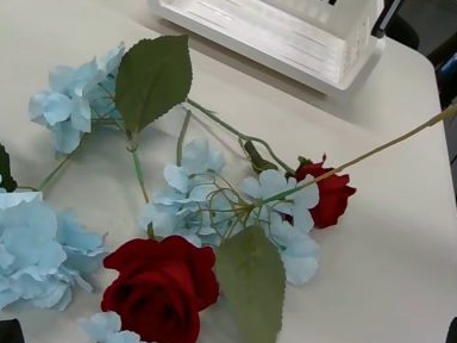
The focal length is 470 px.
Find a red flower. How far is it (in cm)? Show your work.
Position in the image: (167, 291)
Edge pixels: (109, 287), (217, 293)
Size in pixels = sqrt((217 - 109)**2 + (293 - 287)**2) = 108 px
Physical size ~ 8.6 cm
Depth = focal length * physical size / size in pixels = 470 * 8.6 / 108 = 37.4 cm
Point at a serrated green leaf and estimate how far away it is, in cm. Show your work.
Position in the image: (251, 275)
Edge pixels: (236, 234), (275, 339)
Size in pixels = sqrt((275 - 236)**2 + (339 - 234)**2) = 112 px
Physical size ~ 9.4 cm
Depth = focal length * physical size / size in pixels = 470 * 9.4 / 112 = 39.4 cm
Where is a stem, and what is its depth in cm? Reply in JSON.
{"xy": [218, 119], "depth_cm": 61.2}
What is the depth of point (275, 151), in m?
0.614
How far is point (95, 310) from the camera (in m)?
0.380
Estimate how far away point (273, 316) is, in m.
0.411
